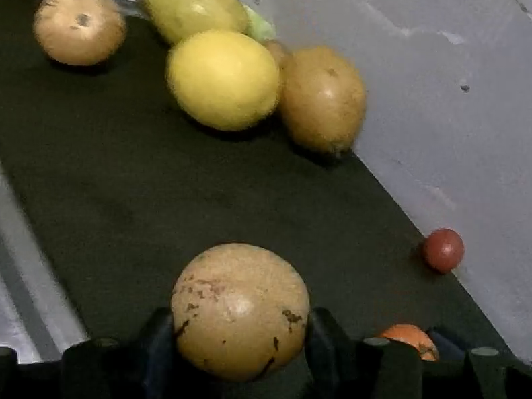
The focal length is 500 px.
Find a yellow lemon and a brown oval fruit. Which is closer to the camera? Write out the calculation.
Yellow lemon: at (223, 79), depth ~ 25.2 cm
Brown oval fruit: at (238, 303), depth ~ 14.2 cm
Depths: 14.2 < 25.2
Closer to the camera: brown oval fruit
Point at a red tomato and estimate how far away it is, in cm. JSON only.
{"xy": [444, 249], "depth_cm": 26.4}
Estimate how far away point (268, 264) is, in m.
0.15
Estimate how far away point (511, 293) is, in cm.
25.4
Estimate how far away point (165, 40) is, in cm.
32.4
